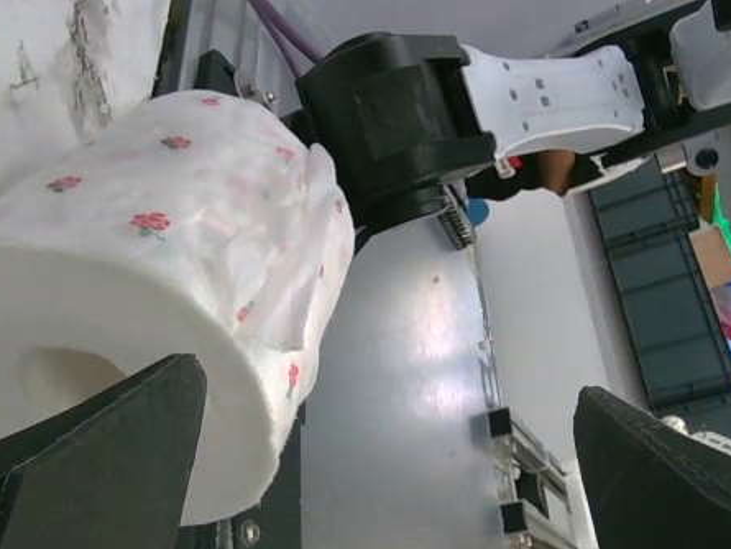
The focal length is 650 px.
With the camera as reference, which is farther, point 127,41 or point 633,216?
point 633,216

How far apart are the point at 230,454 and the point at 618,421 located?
0.114 meters

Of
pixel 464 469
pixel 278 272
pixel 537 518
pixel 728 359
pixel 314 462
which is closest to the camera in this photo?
pixel 278 272

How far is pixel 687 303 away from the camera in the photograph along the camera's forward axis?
213.4 cm

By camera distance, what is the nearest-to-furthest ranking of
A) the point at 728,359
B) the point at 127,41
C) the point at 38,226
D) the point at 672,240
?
1. the point at 38,226
2. the point at 127,41
3. the point at 728,359
4. the point at 672,240

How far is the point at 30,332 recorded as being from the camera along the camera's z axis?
0.568 feet

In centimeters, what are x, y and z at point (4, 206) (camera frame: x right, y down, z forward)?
(-9.5, -1.8, 17.6)

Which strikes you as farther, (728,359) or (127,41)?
(728,359)

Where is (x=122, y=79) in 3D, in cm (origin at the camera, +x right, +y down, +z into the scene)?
(-12.1, -9.6, 33.6)

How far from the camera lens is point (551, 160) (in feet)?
4.922

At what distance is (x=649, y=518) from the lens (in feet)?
0.317

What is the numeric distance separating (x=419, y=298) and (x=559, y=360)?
1669 millimetres

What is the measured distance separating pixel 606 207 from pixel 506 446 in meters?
1.910

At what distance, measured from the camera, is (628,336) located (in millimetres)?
2146

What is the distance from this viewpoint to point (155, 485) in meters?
0.122

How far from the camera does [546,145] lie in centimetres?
39.5

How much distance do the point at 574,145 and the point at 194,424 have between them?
0.354 metres

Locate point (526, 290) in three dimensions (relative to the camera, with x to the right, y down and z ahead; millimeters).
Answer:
(596, 59, 2348)

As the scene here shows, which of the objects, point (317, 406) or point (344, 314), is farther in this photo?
point (344, 314)

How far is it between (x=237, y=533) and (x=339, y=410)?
0.139 meters

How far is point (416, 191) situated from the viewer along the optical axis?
12.14 inches

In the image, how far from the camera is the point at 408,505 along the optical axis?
1.553ft

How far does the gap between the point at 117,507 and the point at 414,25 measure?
61.9cm
